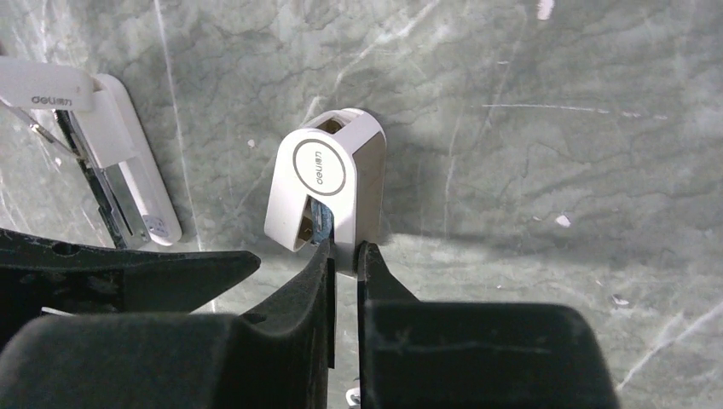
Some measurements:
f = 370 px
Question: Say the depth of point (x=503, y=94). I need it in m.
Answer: The camera is 0.115 meters from point (x=503, y=94).

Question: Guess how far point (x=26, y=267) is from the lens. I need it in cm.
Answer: I'd say 14.0 centimeters.

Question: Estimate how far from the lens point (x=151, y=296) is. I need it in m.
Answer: Roughly 0.169 meters from the viewpoint.

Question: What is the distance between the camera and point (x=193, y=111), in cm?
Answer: Estimated at 18.2 centimeters.

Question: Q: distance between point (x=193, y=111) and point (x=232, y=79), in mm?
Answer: It's about 35 millimeters.

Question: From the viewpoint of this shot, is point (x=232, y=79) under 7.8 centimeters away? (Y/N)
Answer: N

